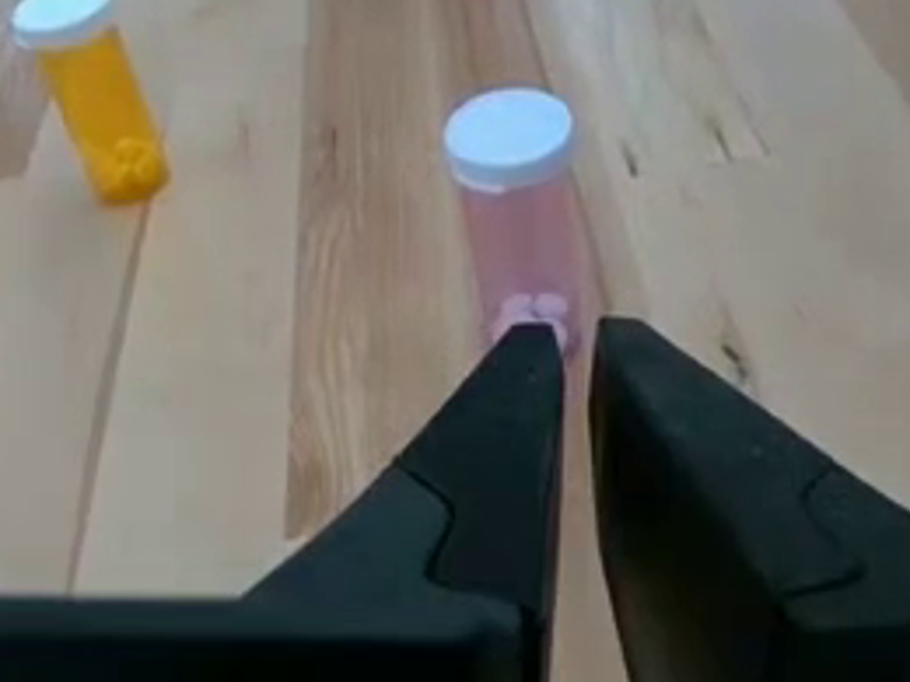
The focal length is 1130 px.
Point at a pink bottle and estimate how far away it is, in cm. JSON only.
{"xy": [505, 138], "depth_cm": 22.9}
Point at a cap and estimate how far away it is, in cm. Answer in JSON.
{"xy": [61, 12], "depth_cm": 29.7}
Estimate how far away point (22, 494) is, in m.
0.252
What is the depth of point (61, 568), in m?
0.235
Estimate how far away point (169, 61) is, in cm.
39.3
